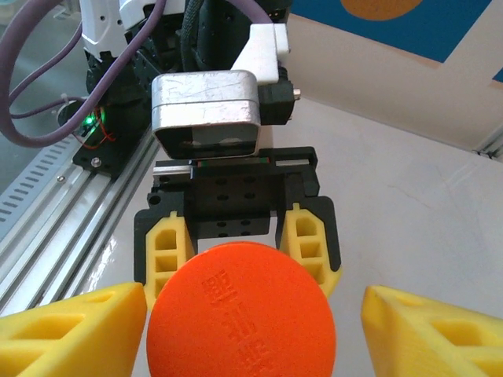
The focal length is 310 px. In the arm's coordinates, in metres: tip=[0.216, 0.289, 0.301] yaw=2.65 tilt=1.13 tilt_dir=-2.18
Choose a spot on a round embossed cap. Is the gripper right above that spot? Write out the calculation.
Round embossed cap: at (240, 314)
Where the gripper would land: (254, 298)
Error right in the picture: about -0.007 m
Error up in the picture: about -0.008 m
Picture right, in the arm's axes = (cos(yaw), sin(yaw)) = (cos(2.65), sin(2.65)) = (-0.882, 0.472)
Picture up, in the arm's axes = (-sin(yaw), cos(yaw)) = (-0.472, -0.882)
Move = error right * picture right + error up * picture up = -0.007 * (-0.882, 0.472) + (-0.008) * (-0.472, -0.882) = (0.010, 0.004) m
Target = tip + move = (0.216, 0.289) + (0.010, 0.004) = (0.226, 0.293) m
Distance to move = sqrt(0.010^2 + 0.004^2) = 0.011 m
Lined up (within 0.02 m)? 0.011 < 0.02, so yes
